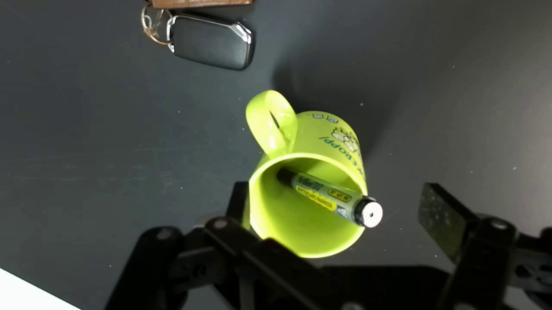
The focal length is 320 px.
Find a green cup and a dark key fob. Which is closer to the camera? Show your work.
Green cup: at (307, 141), depth ≈ 21.4 cm
Dark key fob: at (211, 42), depth ≈ 26.3 cm
Depths: 21.4 < 26.3
Closer: green cup
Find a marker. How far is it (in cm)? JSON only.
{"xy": [357, 207], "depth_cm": 18.9}
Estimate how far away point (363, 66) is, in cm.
26.4
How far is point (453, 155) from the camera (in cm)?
28.3
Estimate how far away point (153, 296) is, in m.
0.081
